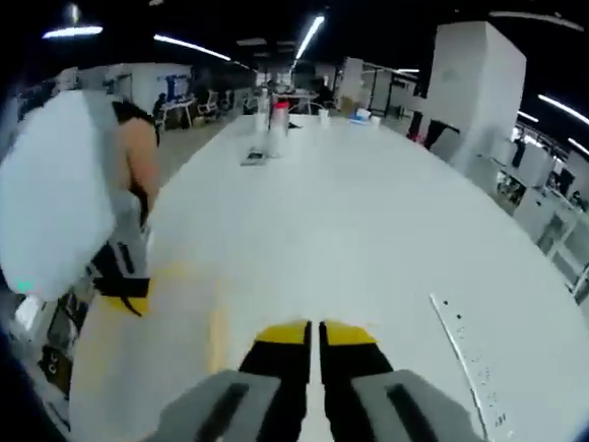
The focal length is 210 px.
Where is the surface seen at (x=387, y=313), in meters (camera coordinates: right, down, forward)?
(0.126, 0.127, 0.253)

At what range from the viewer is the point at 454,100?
1.903 m

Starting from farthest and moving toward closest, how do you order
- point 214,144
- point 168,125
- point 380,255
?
point 168,125 → point 214,144 → point 380,255

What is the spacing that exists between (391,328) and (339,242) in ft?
0.585

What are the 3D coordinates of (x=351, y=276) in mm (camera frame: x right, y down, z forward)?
(86, 85, 308)

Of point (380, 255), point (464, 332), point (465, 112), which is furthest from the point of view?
point (465, 112)

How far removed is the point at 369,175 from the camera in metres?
0.630

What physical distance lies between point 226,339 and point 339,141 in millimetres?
937

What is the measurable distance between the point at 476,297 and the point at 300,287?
0.315 meters

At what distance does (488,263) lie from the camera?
12.50 inches

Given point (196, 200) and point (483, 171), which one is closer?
point (196, 200)

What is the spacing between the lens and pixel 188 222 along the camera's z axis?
0.406 metres

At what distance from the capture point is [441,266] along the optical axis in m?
0.321

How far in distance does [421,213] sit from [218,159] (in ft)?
2.183

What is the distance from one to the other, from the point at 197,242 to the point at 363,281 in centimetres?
29.0

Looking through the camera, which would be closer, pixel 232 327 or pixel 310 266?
pixel 232 327

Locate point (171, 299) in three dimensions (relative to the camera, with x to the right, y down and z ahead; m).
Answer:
(-0.182, 0.110, 0.258)

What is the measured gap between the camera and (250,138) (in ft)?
3.049

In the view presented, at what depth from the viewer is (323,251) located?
1.155 ft

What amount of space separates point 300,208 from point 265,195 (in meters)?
0.097

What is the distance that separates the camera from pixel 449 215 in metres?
0.466

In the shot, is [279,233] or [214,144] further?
[214,144]

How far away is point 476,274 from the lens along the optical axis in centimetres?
29.6
